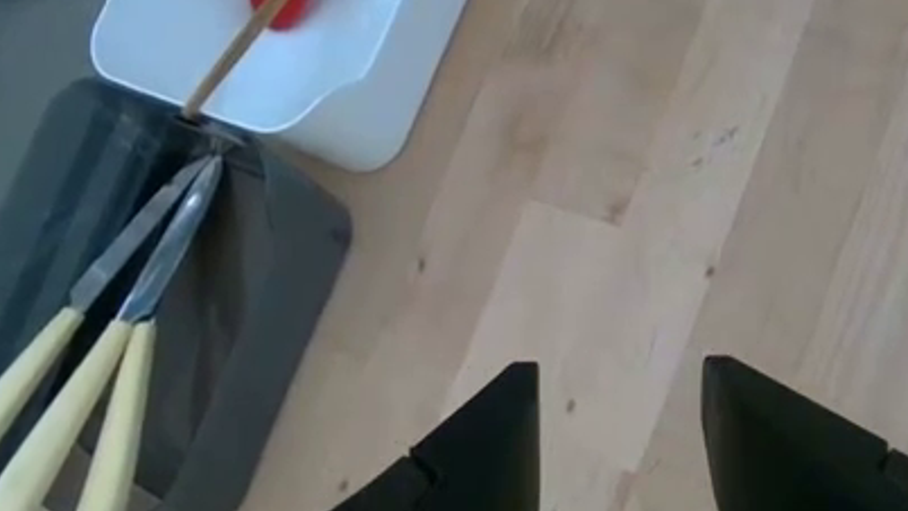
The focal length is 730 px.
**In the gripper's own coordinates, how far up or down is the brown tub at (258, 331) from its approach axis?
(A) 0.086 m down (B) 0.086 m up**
A

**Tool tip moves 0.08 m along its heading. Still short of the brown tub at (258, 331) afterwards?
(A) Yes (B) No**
A

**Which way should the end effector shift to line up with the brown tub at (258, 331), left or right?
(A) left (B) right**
A

